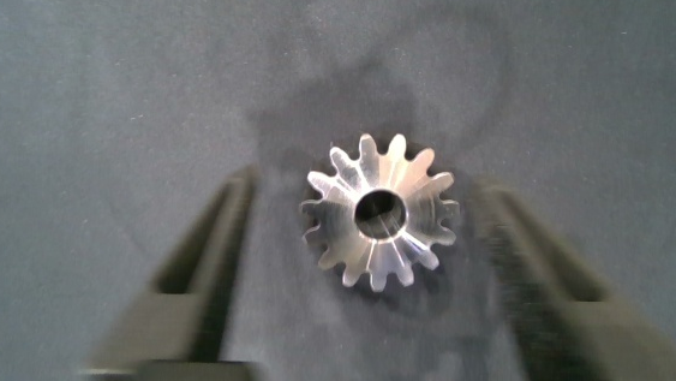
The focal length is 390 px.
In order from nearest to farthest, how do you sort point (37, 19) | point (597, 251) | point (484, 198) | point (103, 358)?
point (103, 358) < point (484, 198) < point (37, 19) < point (597, 251)

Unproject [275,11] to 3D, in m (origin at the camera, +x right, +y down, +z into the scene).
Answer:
(-0.022, -0.063, 0.137)

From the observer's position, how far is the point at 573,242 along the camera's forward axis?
157mm

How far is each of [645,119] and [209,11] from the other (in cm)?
16.6

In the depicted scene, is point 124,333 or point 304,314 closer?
point 124,333

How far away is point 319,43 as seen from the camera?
0.139 metres

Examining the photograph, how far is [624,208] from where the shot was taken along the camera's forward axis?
0.510ft

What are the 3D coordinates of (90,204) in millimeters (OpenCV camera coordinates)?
(-95, 6, 147)

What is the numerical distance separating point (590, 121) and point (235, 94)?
0.133 m

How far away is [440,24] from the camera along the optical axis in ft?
0.459

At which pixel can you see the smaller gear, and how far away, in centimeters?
[381, 210], 12.9 centimeters

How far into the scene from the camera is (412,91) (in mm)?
144

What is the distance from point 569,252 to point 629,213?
0.090 meters

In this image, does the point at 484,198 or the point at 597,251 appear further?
the point at 597,251

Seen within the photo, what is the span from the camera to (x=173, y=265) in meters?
0.083

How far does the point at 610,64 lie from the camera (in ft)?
0.475

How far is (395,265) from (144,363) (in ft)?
0.255

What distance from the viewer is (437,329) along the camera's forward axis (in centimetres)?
16.3
